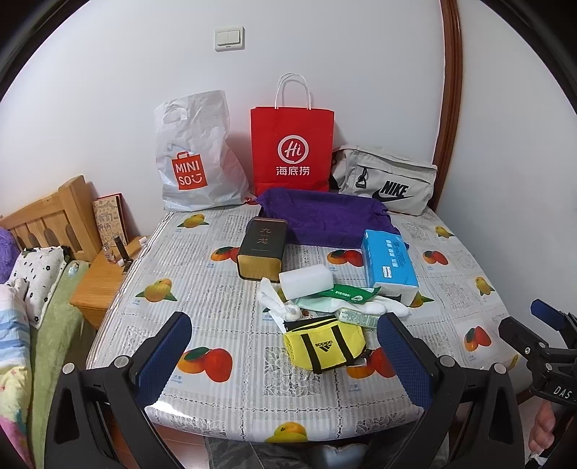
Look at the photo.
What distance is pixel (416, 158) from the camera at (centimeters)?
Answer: Looks like 59.6 centimeters.
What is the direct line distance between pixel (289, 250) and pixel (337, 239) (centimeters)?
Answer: It's about 10.8 centimeters.
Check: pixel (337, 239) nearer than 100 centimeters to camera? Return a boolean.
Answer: true
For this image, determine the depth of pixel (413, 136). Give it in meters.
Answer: Estimated at 0.659 meters.
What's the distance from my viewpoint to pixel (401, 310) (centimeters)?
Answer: It's roughly 29.3 centimeters from the lens.
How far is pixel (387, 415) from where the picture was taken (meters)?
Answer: 0.215 meters.
